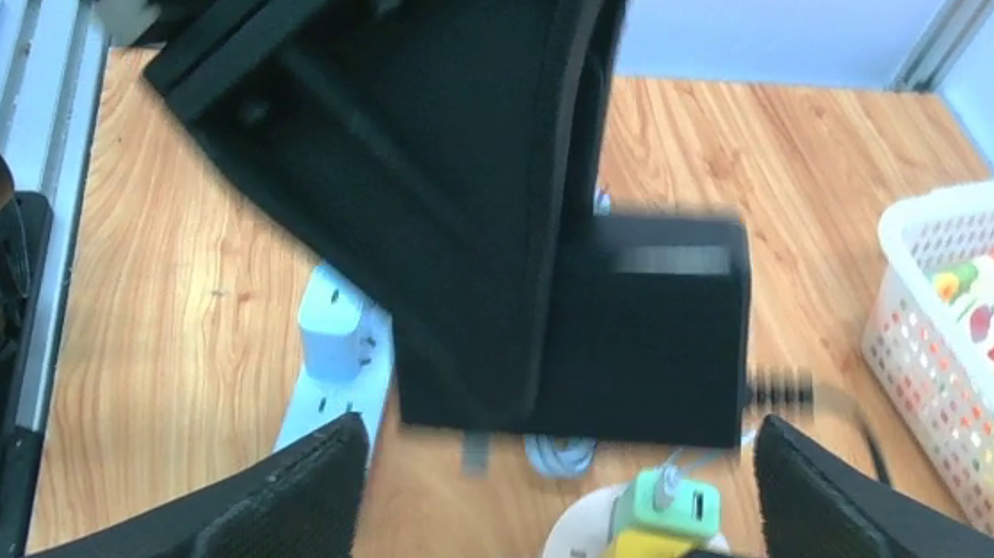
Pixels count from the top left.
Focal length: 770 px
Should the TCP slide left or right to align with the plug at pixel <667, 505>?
Right!
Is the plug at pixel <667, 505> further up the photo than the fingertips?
No.
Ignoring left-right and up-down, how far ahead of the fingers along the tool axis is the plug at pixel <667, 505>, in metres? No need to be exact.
Estimated 0.08 m.
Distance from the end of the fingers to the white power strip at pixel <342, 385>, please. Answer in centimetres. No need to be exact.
Approximately 26 cm.
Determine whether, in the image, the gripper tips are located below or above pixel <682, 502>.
In the image, the gripper tips are above pixel <682, 502>.
